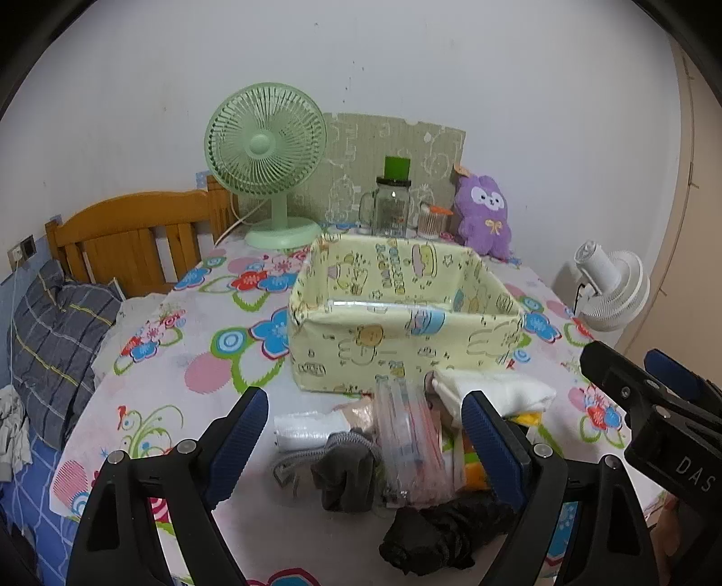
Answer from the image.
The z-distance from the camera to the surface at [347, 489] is 14cm.
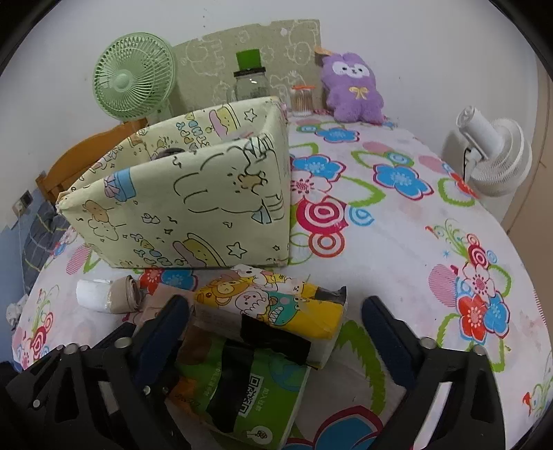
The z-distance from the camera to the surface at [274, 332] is 9cm.
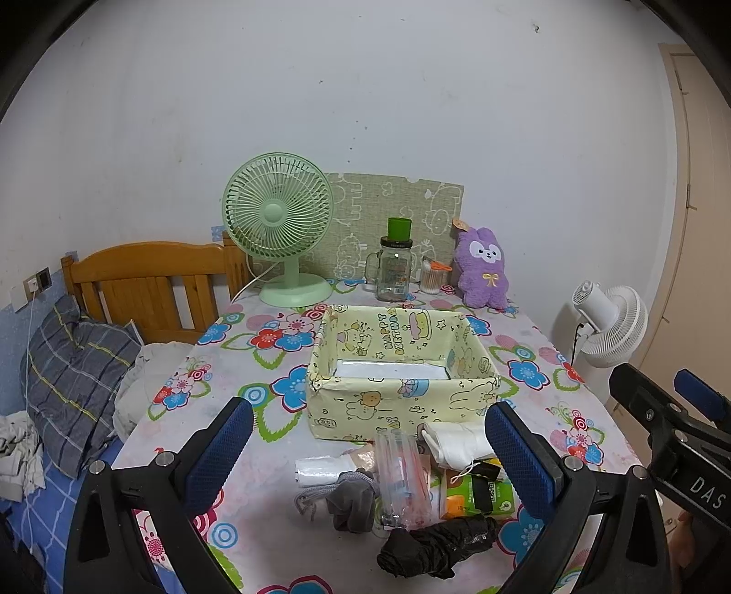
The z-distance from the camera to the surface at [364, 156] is 62cm.
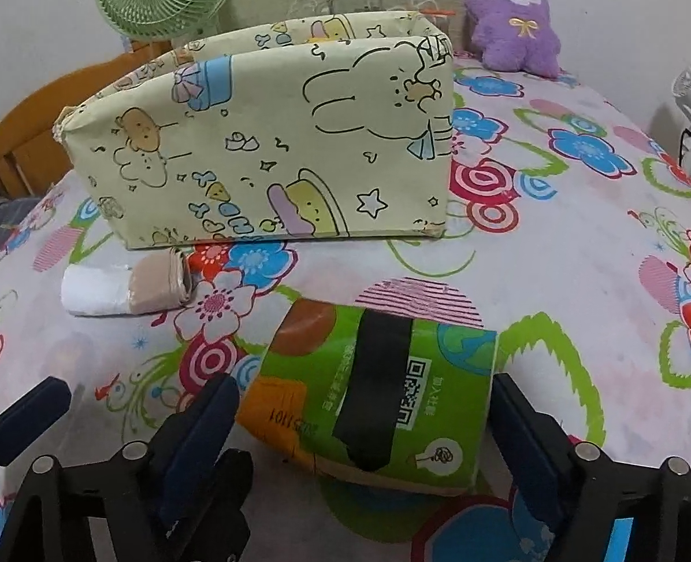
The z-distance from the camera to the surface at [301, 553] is 9cm.
